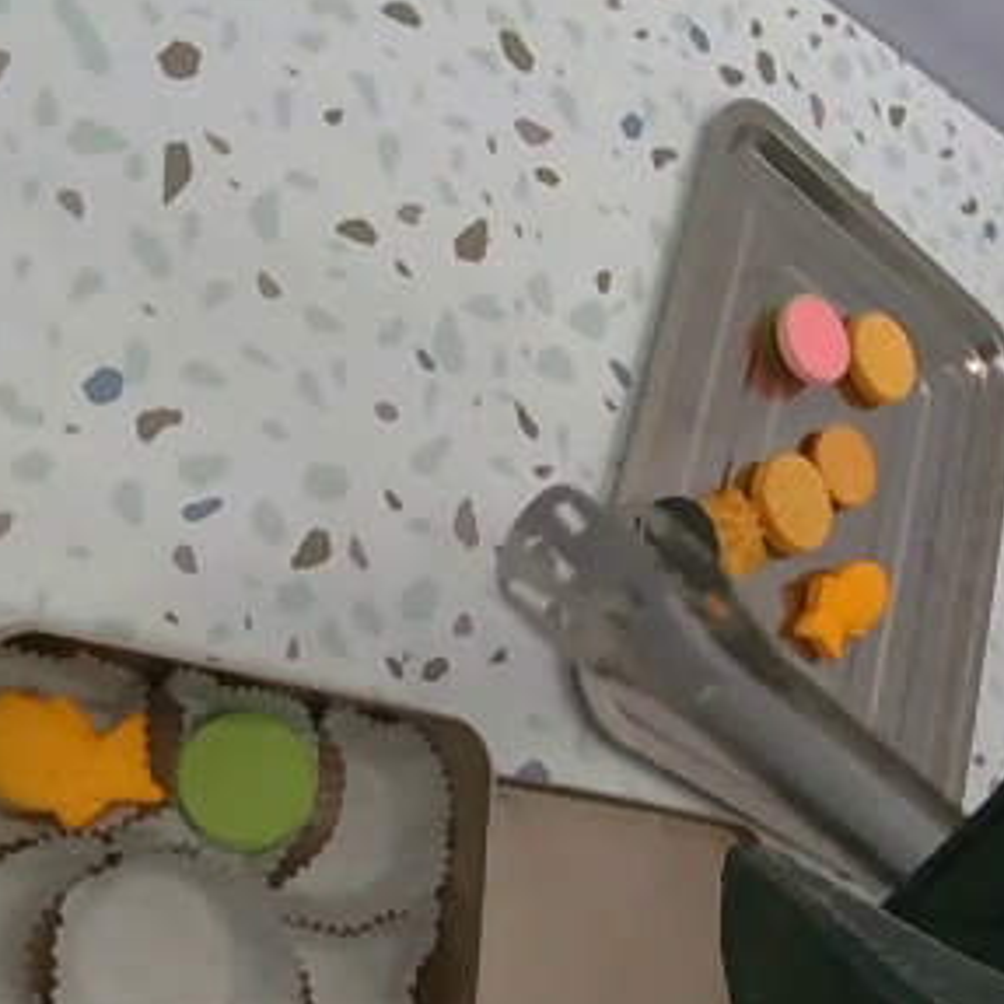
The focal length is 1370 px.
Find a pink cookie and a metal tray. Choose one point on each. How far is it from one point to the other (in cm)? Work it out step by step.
Pink cookie: pixel (813, 334), depth ≈ 66.9 cm
Metal tray: pixel (774, 225), depth ≈ 68.6 cm
Difference across the image ≈ 6.0 cm
Depth difference = 68.6 − 66.9 = 1.7 cm
Total distance = √(difference across the image² + depth difference²) = √(6.0² + 1.7²) = 6.2 cm
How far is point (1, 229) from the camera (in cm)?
45.3
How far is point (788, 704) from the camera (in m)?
0.63
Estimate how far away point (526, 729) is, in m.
0.55
